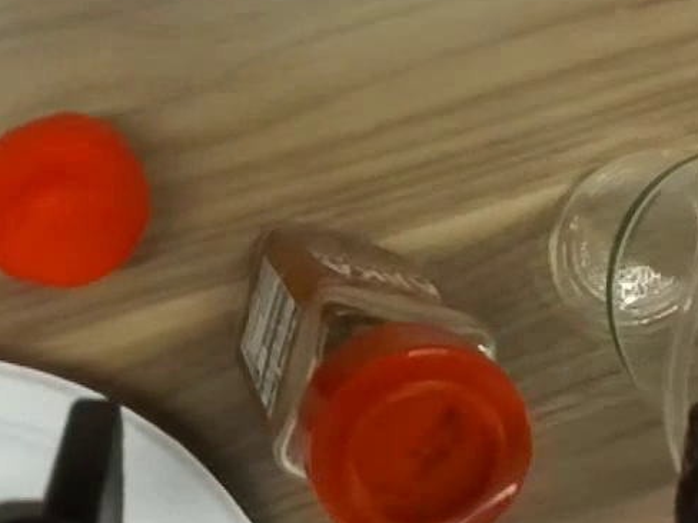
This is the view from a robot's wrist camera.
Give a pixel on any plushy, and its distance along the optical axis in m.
I don't see any plushy in this image.
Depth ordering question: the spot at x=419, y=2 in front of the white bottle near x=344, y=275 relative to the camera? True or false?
I don't see the white bottle anywhere in the frame.
